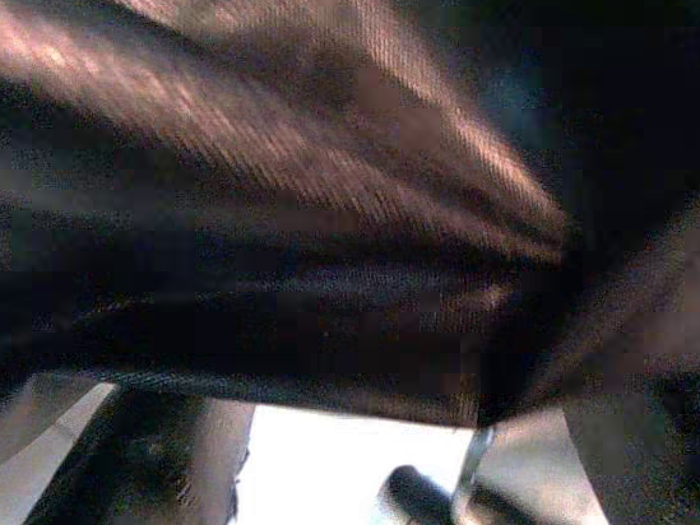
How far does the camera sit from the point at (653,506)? Close to 2.6 in.
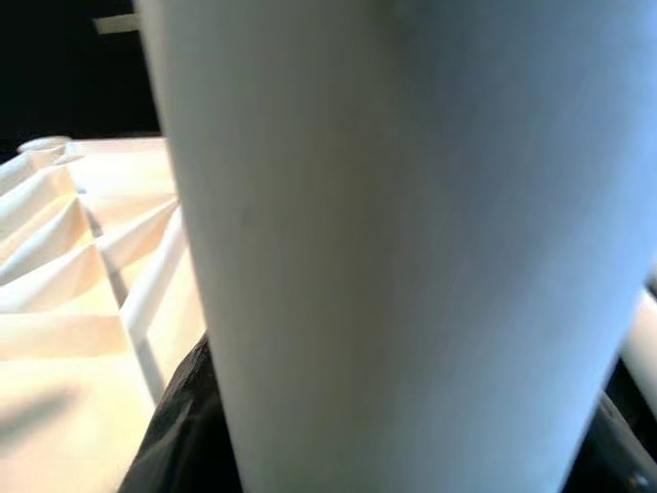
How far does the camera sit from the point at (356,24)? Close to 1.7 in.
